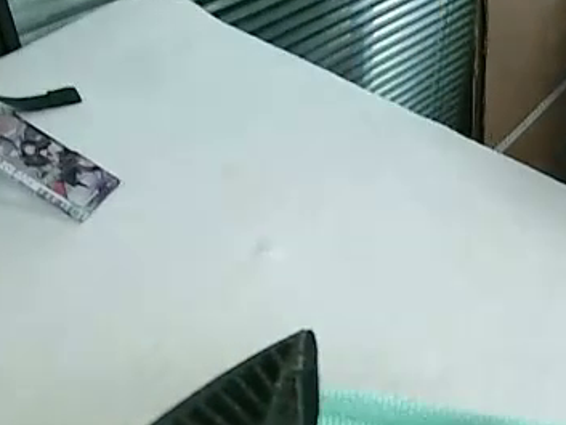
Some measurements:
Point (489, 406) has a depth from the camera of 16.5 in.
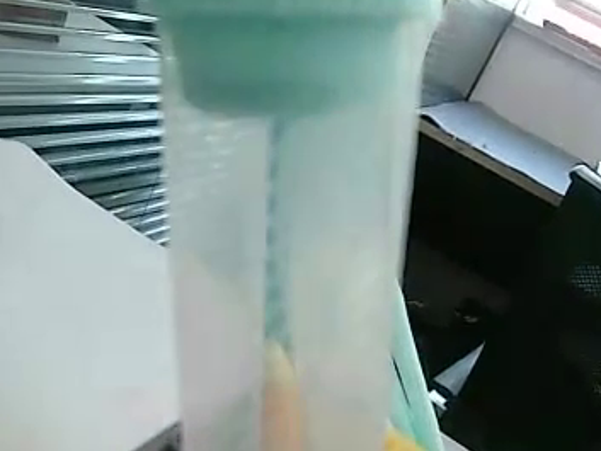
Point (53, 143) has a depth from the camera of 31.9 in.
